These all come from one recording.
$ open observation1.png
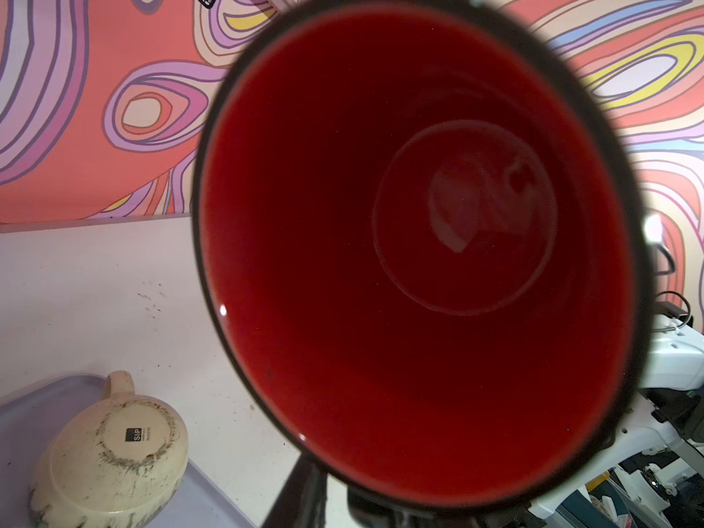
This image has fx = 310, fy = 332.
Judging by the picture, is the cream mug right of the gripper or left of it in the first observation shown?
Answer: Left
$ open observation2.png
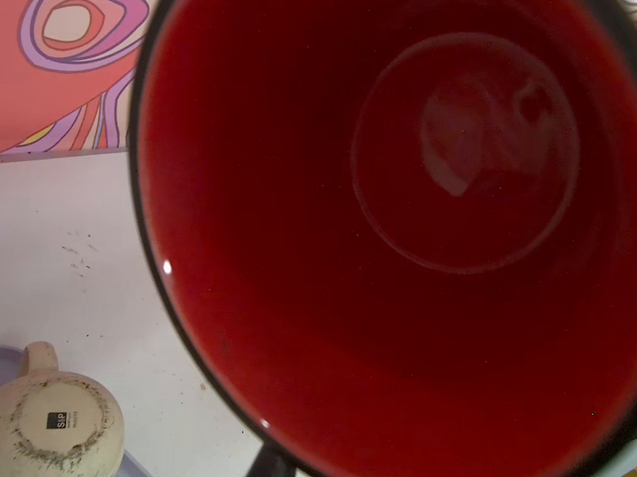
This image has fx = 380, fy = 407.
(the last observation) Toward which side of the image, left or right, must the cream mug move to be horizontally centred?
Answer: Right
